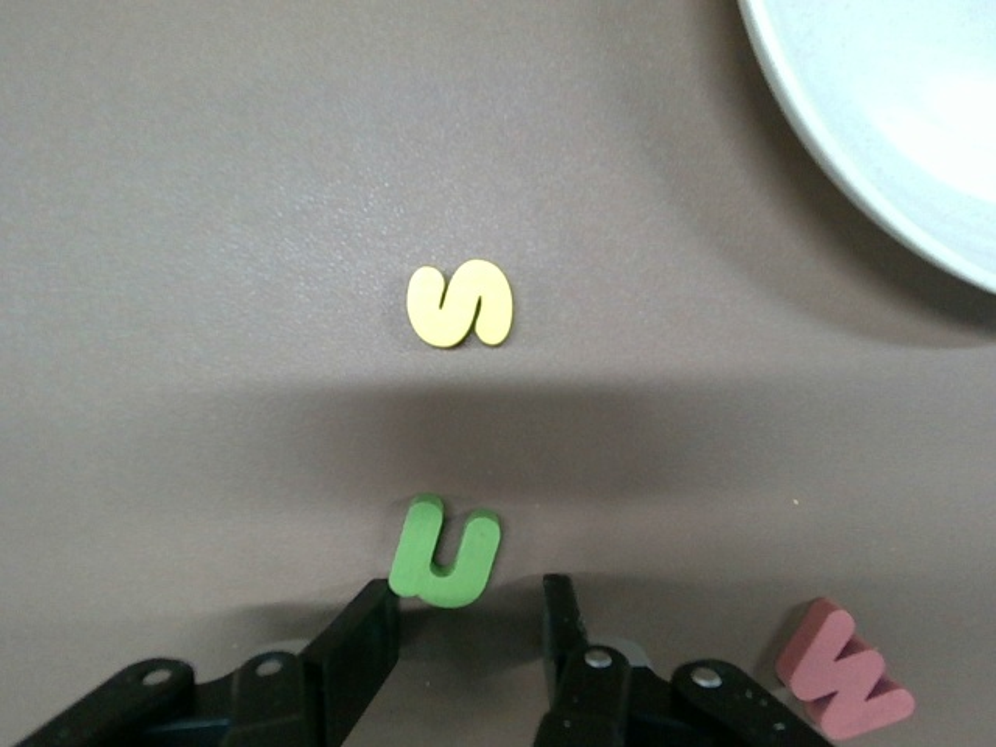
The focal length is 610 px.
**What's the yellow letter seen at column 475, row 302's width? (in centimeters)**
The true width of the yellow letter seen at column 475, row 302 is 1.7 cm.

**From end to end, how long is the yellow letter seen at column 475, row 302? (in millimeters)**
Measured along its longest side, the yellow letter seen at column 475, row 302 is about 24 mm.

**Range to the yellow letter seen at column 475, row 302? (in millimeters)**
The camera sees the yellow letter seen at column 475, row 302 at a depth of 141 mm.

